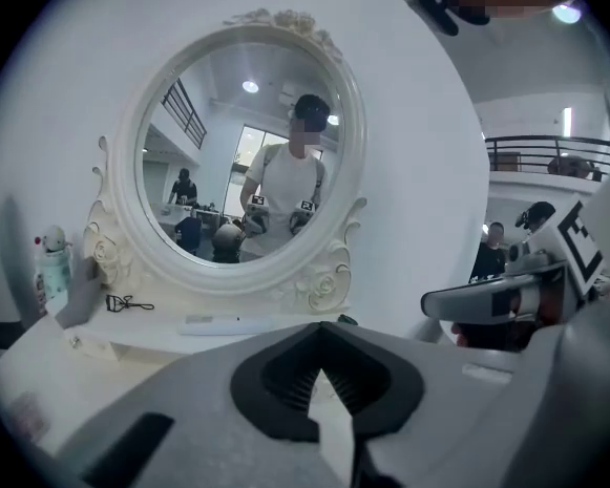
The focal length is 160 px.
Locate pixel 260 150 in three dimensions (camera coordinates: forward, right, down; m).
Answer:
(0.316, -0.098, -0.205)

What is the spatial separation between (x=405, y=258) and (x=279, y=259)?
470 mm

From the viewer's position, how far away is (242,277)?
311 millimetres

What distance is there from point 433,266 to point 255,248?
78.2cm

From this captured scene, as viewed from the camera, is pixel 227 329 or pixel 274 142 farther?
pixel 274 142

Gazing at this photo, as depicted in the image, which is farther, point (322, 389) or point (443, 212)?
point (443, 212)

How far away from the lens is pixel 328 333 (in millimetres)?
94

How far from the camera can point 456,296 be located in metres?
0.09

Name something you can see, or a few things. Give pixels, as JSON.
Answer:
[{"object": "oval mirror", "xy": [249, 160]}]

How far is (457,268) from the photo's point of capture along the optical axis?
77.6 cm

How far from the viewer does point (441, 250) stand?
62.9 cm

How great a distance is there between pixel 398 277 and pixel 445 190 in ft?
1.51

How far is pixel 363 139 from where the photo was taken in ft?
1.06

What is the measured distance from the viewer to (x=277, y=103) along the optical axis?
297mm

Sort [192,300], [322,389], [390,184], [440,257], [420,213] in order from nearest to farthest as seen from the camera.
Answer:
[322,389] < [192,300] < [390,184] < [420,213] < [440,257]

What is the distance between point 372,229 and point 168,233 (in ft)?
1.67

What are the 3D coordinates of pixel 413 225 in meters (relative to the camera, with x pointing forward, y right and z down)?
(0.498, 0.388, -0.070)

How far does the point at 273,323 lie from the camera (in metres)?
0.32
